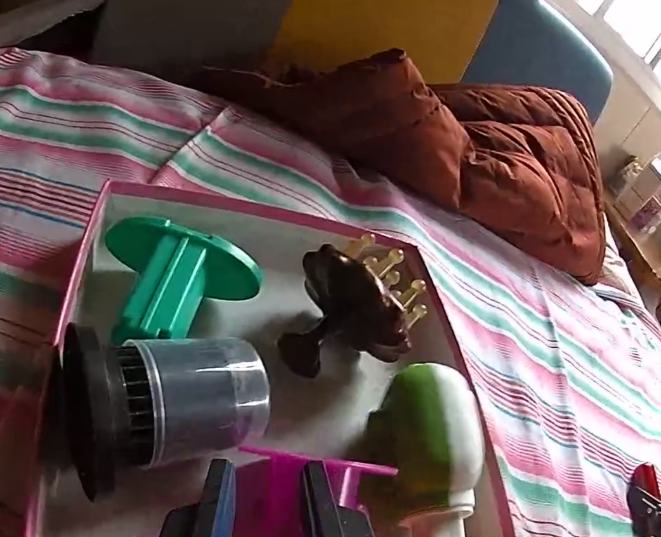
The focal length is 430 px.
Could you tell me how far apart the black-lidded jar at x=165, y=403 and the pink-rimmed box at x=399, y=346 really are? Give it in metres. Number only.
0.107
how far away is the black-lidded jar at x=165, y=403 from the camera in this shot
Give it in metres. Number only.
0.115
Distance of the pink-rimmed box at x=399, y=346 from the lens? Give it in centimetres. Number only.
18.8
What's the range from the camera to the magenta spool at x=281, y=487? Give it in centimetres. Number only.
10.6
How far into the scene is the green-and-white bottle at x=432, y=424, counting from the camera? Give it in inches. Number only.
5.9
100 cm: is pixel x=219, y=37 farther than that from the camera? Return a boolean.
false
